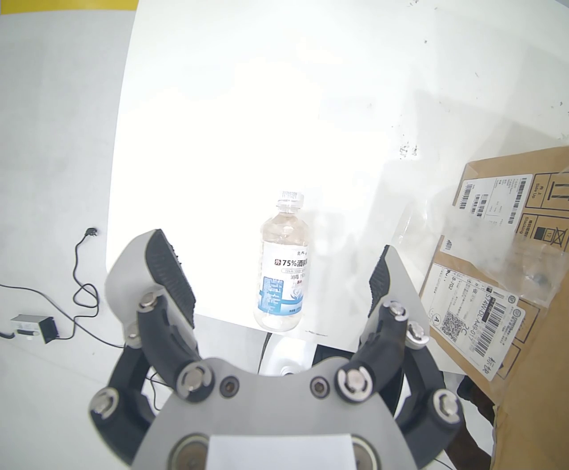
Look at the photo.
**Give the depth of the spot at (488, 261) relative to the camera.
(A) 10.4 centimetres
(B) 21.2 centimetres
(C) 5.1 centimetres
(D) 43.2 centimetres**
(B) 21.2 centimetres

**Does the camera see the spot at (92, 271) from a shorter distance than the spot at (267, 314)?
(A) Yes
(B) No**
(B) No

**Please determine how far apart the spot at (131, 165) and the spot at (92, 271) are.
(A) 36.3 centimetres
(B) 104.9 centimetres
(C) 61.7 centimetres**
(B) 104.9 centimetres

**Kindly provide the distance between the spot at (430, 232) and the spot at (504, 309).
(A) 13.7 centimetres
(B) 2.9 centimetres
(C) 6.3 centimetres
(D) 29.6 centimetres**
(A) 13.7 centimetres

**Depth-wise, the spot at (504, 309) or the spot at (131, 165): which comes first?
(A) the spot at (131, 165)
(B) the spot at (504, 309)**
(B) the spot at (504, 309)

**Does the spot at (80, 268) lie farther from the camera than the spot at (430, 232)?
(A) Yes
(B) No**
(A) Yes

